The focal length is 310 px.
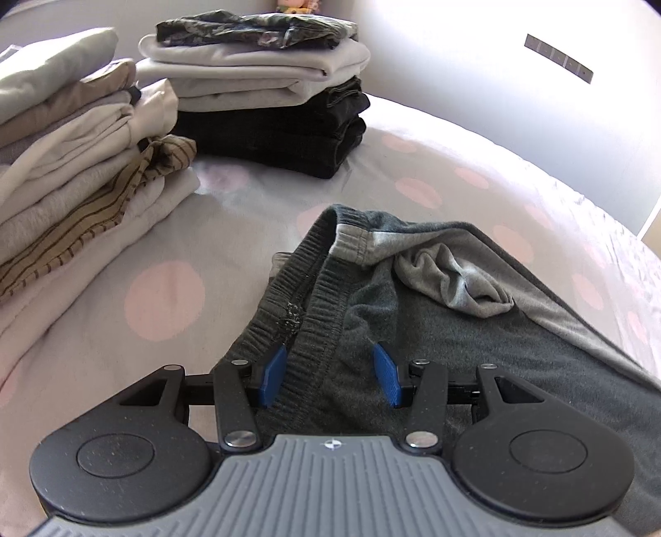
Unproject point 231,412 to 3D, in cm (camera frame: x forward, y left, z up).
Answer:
(7.1, 2.6, -3.5)

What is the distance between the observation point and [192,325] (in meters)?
0.20

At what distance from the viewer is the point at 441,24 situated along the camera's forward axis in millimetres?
1184

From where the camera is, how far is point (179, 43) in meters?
0.26

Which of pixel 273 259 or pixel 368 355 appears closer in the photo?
pixel 368 355

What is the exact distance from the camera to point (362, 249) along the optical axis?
202 millimetres

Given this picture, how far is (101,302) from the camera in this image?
0.19 m

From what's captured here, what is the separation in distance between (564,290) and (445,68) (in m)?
1.56

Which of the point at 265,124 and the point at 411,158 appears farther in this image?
the point at 411,158

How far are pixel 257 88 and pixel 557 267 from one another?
1.547 feet

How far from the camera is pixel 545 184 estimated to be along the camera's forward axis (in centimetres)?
69.9

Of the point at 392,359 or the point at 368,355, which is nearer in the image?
the point at 392,359

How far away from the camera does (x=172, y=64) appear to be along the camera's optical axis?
0.26 m

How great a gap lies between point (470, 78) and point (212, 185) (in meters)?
1.65

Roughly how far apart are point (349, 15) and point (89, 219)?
1.92 metres

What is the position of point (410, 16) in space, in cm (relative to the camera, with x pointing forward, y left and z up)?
(121.8, -43.8, 144.1)

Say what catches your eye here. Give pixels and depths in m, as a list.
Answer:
- dotted sheet [165,293]: 0.214 m

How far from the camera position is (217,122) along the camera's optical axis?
340 millimetres
